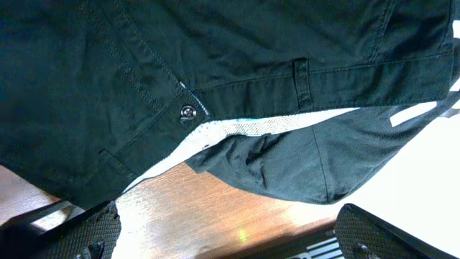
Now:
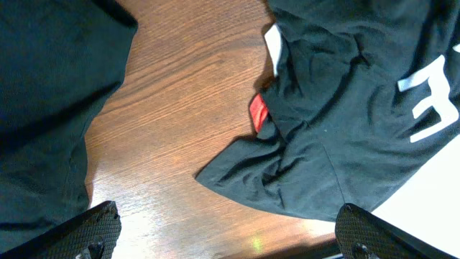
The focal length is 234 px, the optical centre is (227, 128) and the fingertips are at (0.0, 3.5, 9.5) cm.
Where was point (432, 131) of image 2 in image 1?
[412, 115]
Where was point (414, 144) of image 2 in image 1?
[395, 126]
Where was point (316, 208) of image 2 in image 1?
[298, 188]
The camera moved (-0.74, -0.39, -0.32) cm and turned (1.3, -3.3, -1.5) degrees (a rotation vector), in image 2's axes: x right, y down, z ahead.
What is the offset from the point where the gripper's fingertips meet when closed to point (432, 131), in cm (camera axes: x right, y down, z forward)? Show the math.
Same point in image 1: (412, 115)
Lens distortion: small
Without the rotation = (412, 115) rotated by (-1.3, 3.3, 1.5) degrees = (435, 125)
Disparity in y = 125 - 131 = -6 px, too small to triangulate
Estimated depth ≈ 24.5 cm
Right of the camera ≈ 21.7 cm
Down from the camera ≈ 0.3 cm
From the fingertips = (right, down, depth) - fingertips = (21.7, 0.3, 24.5) - (0.0, 3.5, 9.5) = (21.7, -3.2, 15.0) cm
If I closed now, would that point be between the fingertips? no
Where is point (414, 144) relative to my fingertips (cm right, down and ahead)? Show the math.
Same point in image 1: (395, 126)
Lens distortion: small
Without the rotation = (395, 126) rotated by (-1.3, 3.3, 1.5) degrees = (416, 136)
Disparity in y = 136 - 144 = -8 px, too small to triangulate
Estimated depth ≈ 25.6 cm
Right of the camera ≈ 20.7 cm
Down from the camera ≈ 1.8 cm
From the fingertips = (right, down, depth) - fingertips = (20.7, 1.8, 25.6) - (0.0, 3.5, 9.5) = (20.7, -1.7, 16.1) cm
If I closed now, would that point be between the fingertips? no
